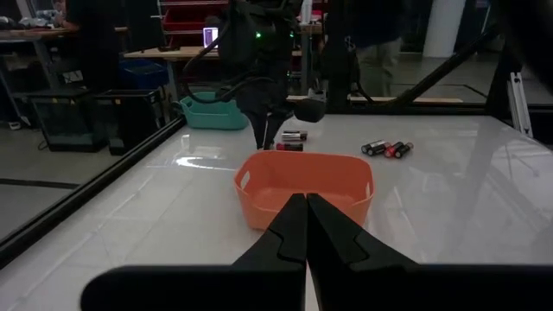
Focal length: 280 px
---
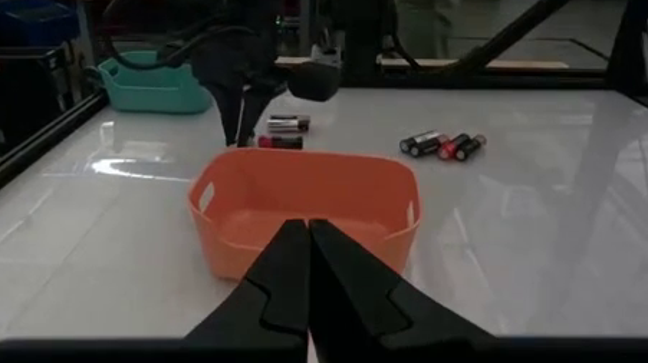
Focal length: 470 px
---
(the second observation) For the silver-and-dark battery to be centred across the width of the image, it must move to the left.
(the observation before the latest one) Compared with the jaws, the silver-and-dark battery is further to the right in the image.
